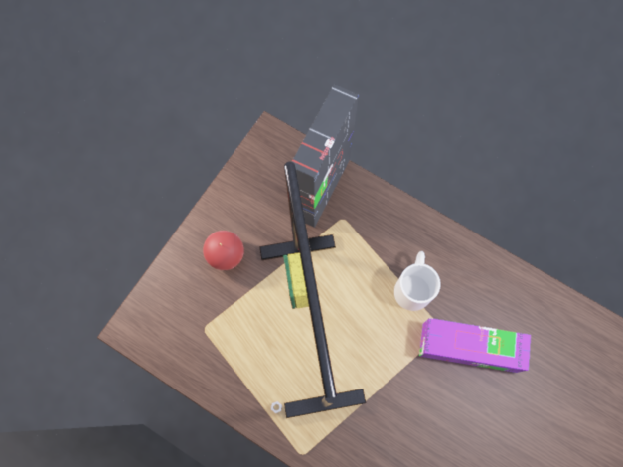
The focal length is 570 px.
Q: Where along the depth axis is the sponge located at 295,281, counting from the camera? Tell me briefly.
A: 81.2 cm.
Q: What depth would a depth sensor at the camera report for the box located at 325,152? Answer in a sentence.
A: I'd estimate 100.2 cm.
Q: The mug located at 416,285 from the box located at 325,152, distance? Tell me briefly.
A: Roughly 37.9 cm in a straight line.
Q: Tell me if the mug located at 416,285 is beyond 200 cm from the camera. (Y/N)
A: N
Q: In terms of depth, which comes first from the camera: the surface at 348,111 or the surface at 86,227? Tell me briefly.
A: the surface at 348,111
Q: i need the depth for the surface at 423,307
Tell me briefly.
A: 118.7 cm or so.
